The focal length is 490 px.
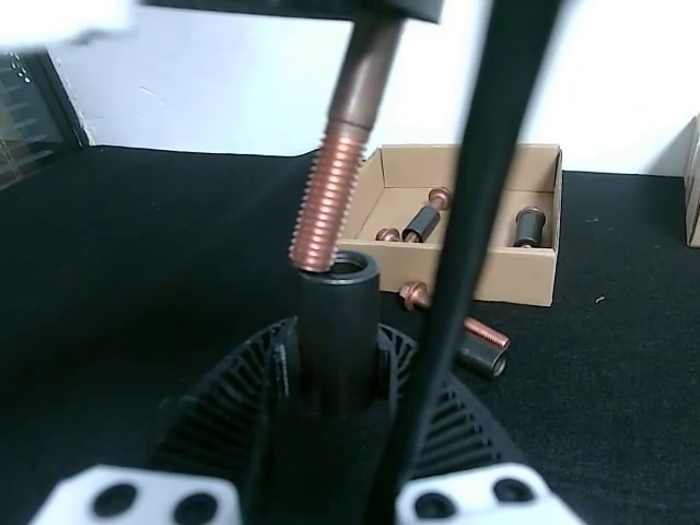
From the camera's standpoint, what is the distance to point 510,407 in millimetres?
240

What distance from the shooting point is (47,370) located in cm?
31.7

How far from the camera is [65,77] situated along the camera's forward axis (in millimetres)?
598

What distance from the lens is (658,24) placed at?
333 mm

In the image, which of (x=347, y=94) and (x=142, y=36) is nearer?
(x=347, y=94)

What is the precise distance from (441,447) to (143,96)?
0.588 m

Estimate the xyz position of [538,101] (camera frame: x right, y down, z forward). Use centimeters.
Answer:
(14.0, -12.8, 39.3)

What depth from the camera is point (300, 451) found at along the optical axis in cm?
24.0

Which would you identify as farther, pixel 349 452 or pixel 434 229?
pixel 434 229

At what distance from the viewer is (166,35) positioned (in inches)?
19.84

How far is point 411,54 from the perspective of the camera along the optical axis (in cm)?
41.3

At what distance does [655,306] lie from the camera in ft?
0.908

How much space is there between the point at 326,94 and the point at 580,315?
31.2 centimetres

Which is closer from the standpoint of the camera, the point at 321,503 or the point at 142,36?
the point at 321,503

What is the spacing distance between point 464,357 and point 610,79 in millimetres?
248

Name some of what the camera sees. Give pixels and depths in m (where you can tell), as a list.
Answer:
- spare sleeve [478, 359]: 0.256 m
- black cable [471, 219]

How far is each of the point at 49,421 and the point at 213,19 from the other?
0.376 m

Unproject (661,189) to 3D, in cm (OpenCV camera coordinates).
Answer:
(22.4, -5.5, 37.1)
